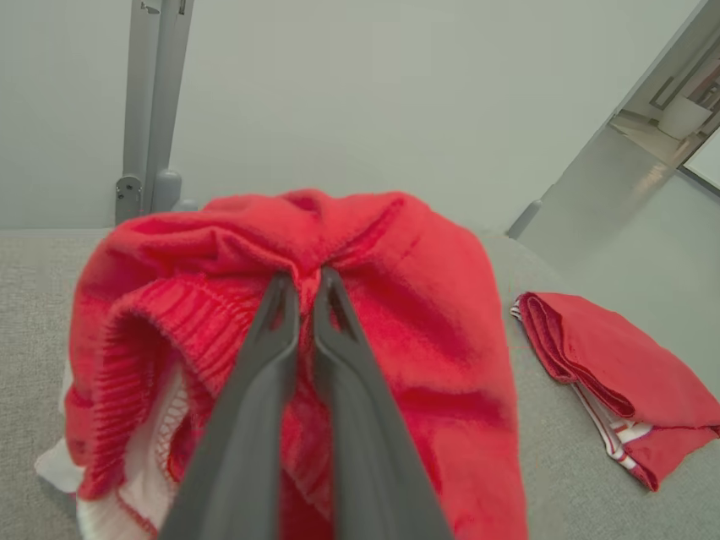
**Is the metal post at (157, 95) at a shallower depth than the point at (510, 11)?**
yes

**nearer the camera? the point at (249, 99) or the point at (209, 247)**
The point at (209, 247), it seems.

**does the point at (622, 189) exceed 170 cm in distance from the camera**
yes

